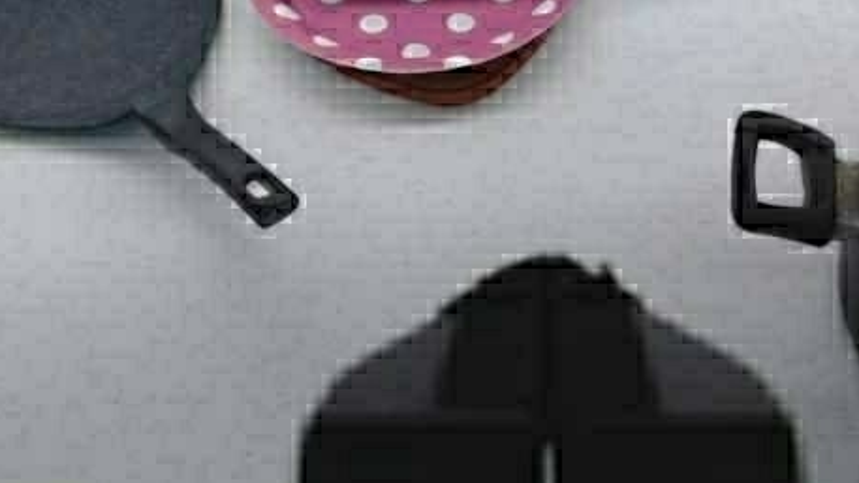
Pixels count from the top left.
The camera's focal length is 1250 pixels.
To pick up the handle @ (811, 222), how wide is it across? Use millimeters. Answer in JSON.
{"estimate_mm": 48}
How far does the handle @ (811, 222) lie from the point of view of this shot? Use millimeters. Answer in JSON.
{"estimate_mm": 565}
